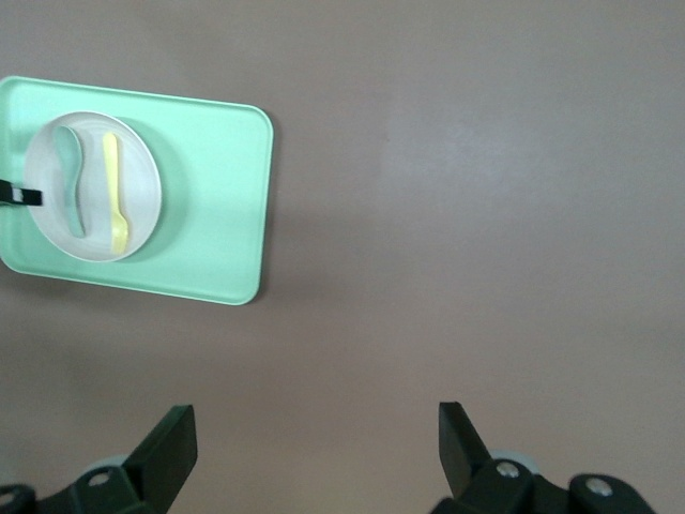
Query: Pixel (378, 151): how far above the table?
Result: 0 mm
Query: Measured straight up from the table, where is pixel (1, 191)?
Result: 65 mm
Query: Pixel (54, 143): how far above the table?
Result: 19 mm
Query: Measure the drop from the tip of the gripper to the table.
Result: 399 mm
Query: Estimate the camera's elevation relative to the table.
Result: 547 mm
